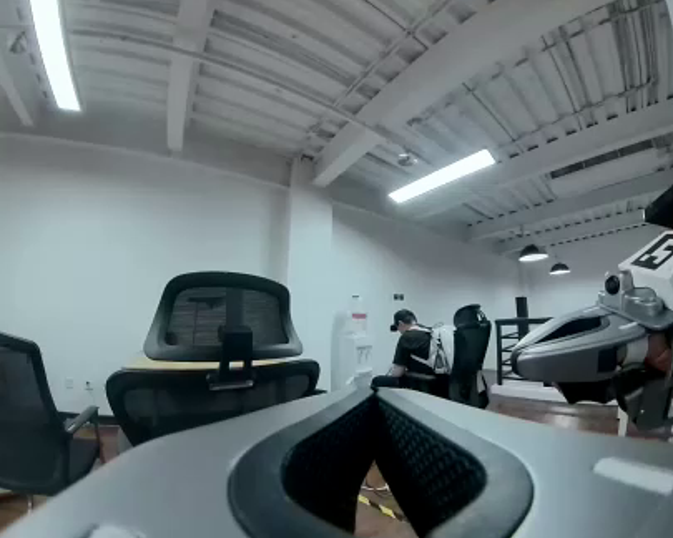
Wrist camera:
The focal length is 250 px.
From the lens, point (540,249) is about 3.40m away.
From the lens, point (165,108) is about 1.95m away.
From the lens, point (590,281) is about 3.54m away.
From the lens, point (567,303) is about 3.90m away.
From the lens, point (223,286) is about 0.51m away.
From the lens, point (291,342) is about 0.57m away.
